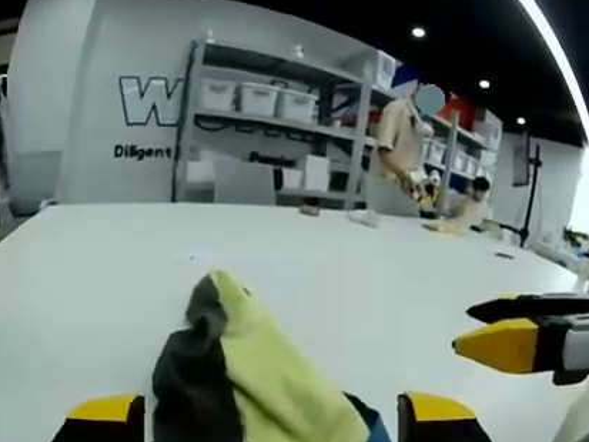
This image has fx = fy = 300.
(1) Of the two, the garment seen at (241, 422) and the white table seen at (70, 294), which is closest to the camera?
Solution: garment
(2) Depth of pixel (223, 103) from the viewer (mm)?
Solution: 2095
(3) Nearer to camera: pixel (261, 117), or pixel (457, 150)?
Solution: pixel (261, 117)
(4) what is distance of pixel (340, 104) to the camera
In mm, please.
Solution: 3156
